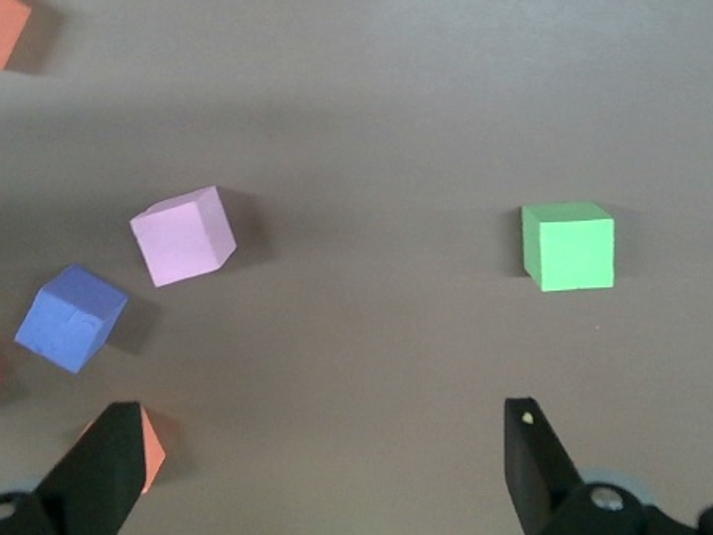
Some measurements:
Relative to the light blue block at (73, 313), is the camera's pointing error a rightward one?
Yes

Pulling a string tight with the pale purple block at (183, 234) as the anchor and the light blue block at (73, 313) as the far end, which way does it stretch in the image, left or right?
Left

